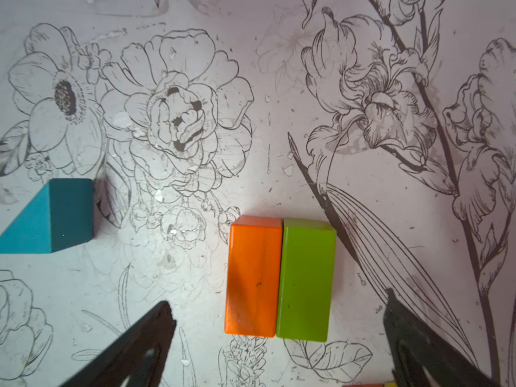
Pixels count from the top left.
Which way must you shift to be aligned with the orange brick at pixel (253, 273): left or right?
Answer: I'm going with left.
Which way must you shift to be aligned with the green brick at pixel (306, 279): left or right?
Answer: I'm going with right.
Which way must you shift to be aligned with the teal triangle at pixel (46, 218): left or right?
Answer: I'm going with left.
How far should I advance the hand so its fingertips are level with the green brick at pixel (306, 279)? Give it in mm. A rough figure will do.
Answer: 27 mm forward.
Along the line the hand is pointing, how far ahead of the fingertips does the teal triangle at pixel (46, 218) lie? Give it in mm. A rough figure will do.
Answer: Approx. 41 mm.
how far do the fingers have to go forward to get to the orange brick at pixel (253, 273)
Give it in mm. A rough figure will do.
Answer: I'd say 29 mm.
